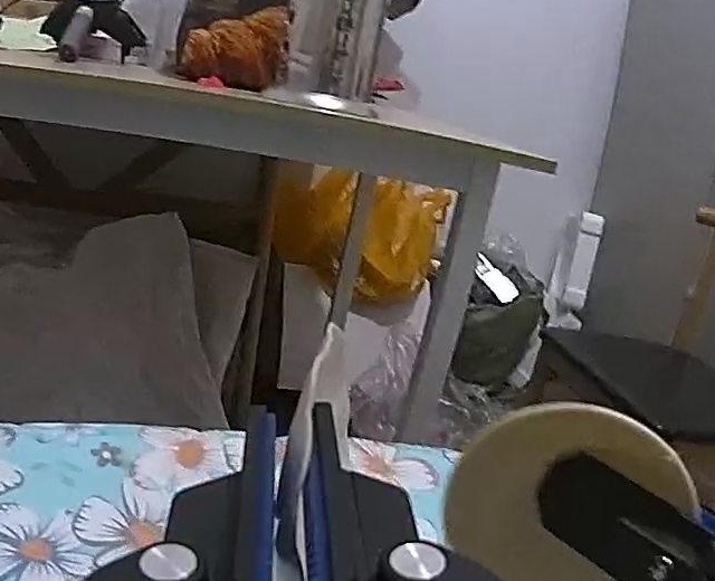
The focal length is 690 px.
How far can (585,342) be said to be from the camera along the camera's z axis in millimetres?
1161

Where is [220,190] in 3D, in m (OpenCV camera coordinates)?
(-0.317, -0.233, 1.571)

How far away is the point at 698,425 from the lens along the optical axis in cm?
89.4

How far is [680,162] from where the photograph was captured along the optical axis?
1.707 m

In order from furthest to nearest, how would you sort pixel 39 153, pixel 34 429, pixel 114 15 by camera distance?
pixel 39 153, pixel 114 15, pixel 34 429

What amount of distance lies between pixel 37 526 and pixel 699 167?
68.84 inches

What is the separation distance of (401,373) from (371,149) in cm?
82.5

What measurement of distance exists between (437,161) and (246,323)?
766 mm

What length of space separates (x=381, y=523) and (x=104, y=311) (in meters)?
1.128

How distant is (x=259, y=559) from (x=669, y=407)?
0.991m

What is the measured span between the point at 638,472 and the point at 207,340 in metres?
1.187

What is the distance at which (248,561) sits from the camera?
8.0 cm

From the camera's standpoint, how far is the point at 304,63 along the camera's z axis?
632mm

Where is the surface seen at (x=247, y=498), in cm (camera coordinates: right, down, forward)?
(-1.5, 2.9, 9.1)

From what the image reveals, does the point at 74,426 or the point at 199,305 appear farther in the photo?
the point at 199,305

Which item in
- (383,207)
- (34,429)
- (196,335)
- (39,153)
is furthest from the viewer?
(383,207)

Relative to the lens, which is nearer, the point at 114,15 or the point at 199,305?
the point at 114,15

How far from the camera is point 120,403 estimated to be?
1171 millimetres

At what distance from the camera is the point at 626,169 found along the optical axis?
1970 mm

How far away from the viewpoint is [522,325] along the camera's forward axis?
1822 millimetres

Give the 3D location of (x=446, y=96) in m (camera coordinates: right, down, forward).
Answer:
(0.268, -0.564, 1.959)

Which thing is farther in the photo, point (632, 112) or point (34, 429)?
point (632, 112)

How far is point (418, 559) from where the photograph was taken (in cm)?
8.0
